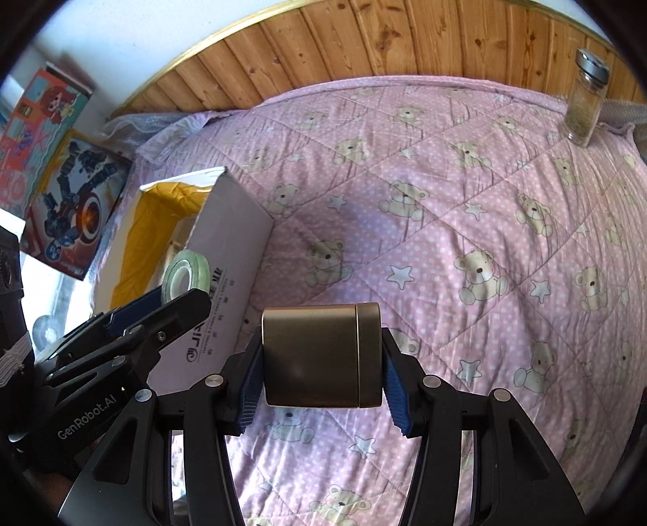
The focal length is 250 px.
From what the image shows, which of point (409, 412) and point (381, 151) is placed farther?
point (381, 151)

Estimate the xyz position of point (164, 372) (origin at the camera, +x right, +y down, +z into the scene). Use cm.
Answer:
(-14.6, 9.7, 18.6)

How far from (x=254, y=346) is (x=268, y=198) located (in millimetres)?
306

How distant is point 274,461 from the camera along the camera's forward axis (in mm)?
222

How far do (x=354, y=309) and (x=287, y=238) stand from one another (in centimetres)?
23.8

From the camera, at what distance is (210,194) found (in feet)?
0.746

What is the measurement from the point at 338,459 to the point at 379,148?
40.2 cm

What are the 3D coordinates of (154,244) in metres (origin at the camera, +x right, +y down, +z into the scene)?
(-0.296, -0.042, 0.373)

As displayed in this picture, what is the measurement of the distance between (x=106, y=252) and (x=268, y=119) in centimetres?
56.9

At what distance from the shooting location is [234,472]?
22.2 centimetres

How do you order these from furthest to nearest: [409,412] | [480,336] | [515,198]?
[515,198] > [480,336] > [409,412]

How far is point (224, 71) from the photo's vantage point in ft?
1.370

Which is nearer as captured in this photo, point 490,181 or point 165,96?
point 490,181

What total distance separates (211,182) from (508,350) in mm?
381

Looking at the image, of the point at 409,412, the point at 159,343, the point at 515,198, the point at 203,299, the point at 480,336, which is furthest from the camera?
the point at 515,198

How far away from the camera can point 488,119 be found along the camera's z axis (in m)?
0.286

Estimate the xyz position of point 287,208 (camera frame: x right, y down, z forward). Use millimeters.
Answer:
(-46, -84, 344)

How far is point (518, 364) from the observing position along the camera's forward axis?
0.174 meters

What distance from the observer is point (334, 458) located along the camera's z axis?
0.206 metres

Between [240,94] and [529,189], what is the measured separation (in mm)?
632

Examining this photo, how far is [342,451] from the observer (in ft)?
0.681

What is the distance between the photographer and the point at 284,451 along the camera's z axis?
22.4 centimetres

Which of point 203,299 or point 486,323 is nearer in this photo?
point 203,299
